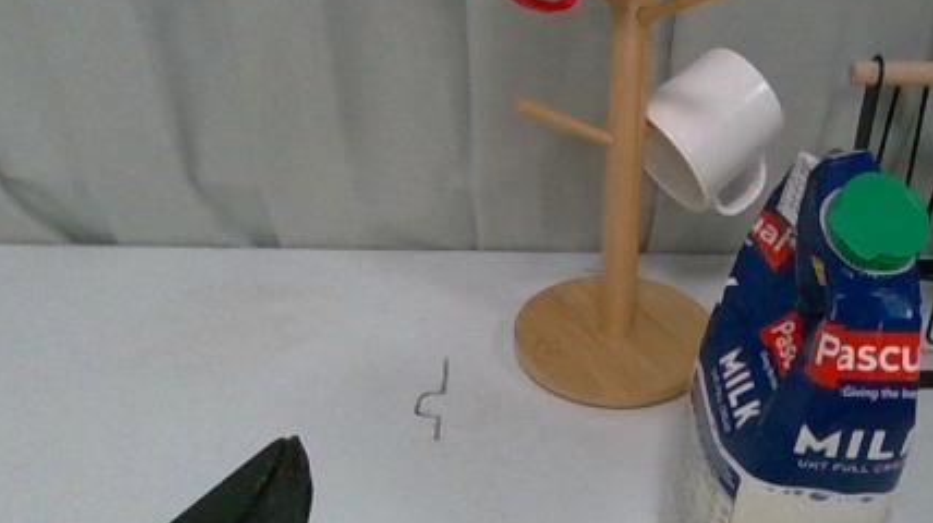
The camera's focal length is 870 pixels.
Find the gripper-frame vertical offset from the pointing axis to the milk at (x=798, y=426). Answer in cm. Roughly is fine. 12 cm down.
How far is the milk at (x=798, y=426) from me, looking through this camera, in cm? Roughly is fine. 29 cm.
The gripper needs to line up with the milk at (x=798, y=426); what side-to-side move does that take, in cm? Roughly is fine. 7 cm to the right.
